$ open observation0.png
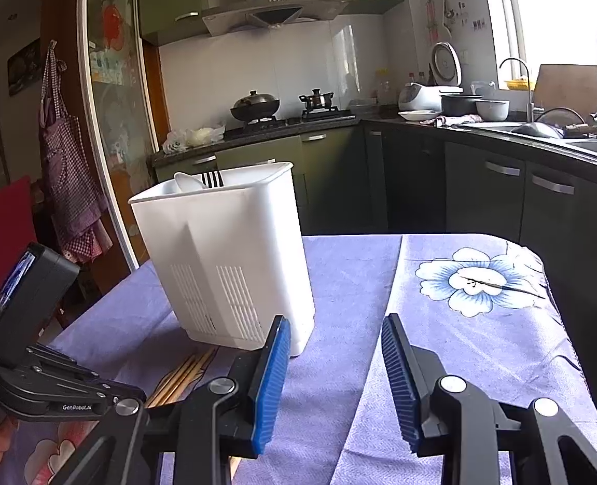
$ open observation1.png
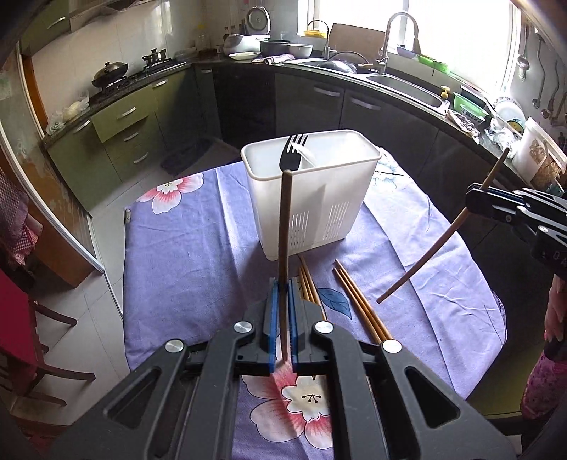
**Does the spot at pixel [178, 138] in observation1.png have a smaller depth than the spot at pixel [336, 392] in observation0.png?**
no

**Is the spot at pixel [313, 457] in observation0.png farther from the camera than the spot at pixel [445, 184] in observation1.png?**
no

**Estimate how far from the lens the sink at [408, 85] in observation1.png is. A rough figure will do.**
0.81 m

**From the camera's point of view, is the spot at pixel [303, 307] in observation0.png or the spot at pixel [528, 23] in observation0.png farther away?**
the spot at pixel [528, 23] in observation0.png

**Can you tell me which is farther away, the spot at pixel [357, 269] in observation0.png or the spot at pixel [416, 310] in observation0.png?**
the spot at pixel [357, 269] in observation0.png

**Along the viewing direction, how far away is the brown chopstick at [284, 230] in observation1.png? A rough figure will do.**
0.12 m

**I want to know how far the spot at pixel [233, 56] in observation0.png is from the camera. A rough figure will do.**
2.02 m

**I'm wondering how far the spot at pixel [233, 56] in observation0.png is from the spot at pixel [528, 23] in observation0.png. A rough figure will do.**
1.92 m

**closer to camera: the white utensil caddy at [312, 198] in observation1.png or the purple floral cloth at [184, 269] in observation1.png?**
the white utensil caddy

